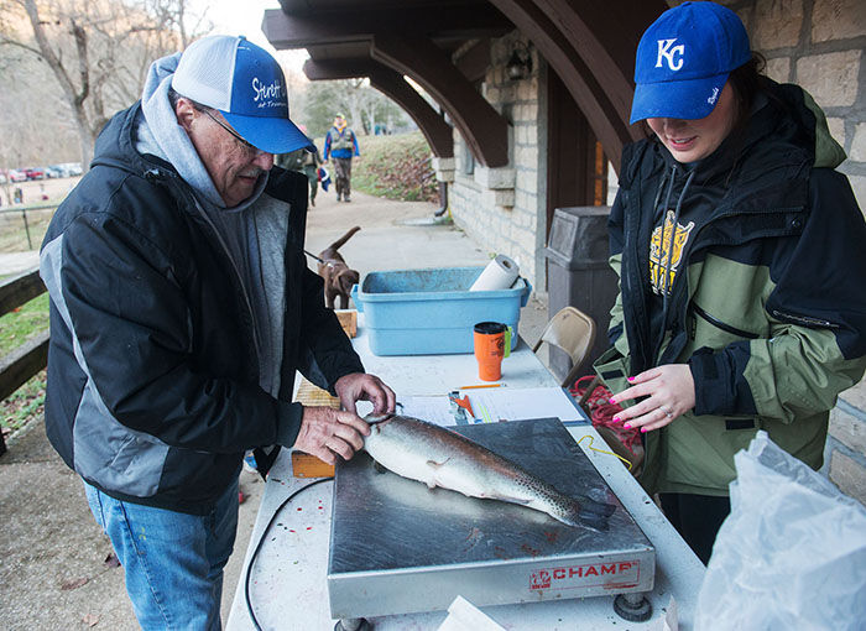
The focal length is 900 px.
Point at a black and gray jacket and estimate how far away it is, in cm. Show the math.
Pixel: (171, 330)
Endpoints: (134, 108), (197, 512)
Span in the image = sqrt((197 - 134)^2 + (512 - 108)^2) = 409 px
Real span: about 71.7 cm
Depth = focal length * real span / span in the image = 900 * 71.7 / 409 = 157.8 cm
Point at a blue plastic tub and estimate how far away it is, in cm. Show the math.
Pixel: (432, 309)
Endpoints: (358, 309), (525, 304)
Span in the image = sqrt((525 - 358)^2 + (309 - 304)^2) = 167 px
Real span: about 46.0 cm
Depth = focal length * real span / span in the image = 900 * 46.0 / 167 = 247.9 cm
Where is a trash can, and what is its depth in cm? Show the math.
Pixel: (580, 275)
Endpoints: (579, 207), (580, 374)
Span in the image = sqrt((580 - 579)^2 + (374 - 207)^2) = 167 px
Real span: about 63.3 cm
Depth = focal length * real span / span in the image = 900 * 63.3 / 167 = 341.1 cm
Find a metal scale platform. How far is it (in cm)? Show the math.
Pixel: (476, 535)
Endpoints: (330, 545), (635, 525)
Span in the image = sqrt((635 - 330)^2 + (545 - 525)^2) = 306 px
Real span: about 48.7 cm
Depth = focal length * real span / span in the image = 900 * 48.7 / 306 = 143.2 cm
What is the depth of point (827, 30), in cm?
235.1
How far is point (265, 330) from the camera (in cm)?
184.2
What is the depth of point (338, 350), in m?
2.006
